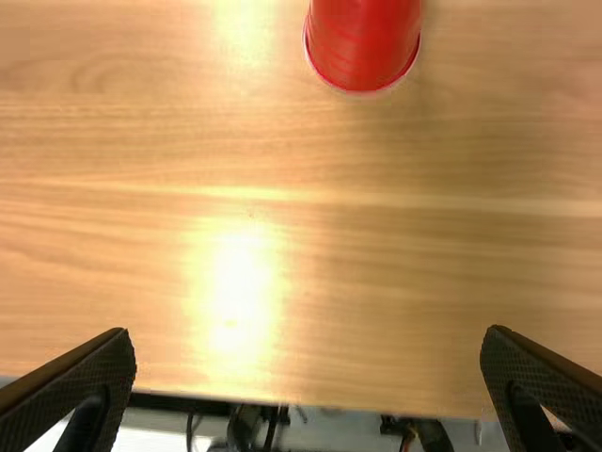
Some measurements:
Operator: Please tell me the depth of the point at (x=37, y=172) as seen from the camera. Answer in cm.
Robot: 32.2 cm
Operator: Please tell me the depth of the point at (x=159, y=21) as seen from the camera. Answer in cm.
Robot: 31.0 cm
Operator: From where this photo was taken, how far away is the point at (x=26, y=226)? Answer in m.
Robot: 0.324 m
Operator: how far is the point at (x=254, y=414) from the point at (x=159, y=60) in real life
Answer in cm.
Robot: 32.4 cm
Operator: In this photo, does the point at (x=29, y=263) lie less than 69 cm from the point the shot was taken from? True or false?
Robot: true
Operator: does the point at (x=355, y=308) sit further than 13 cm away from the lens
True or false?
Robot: true
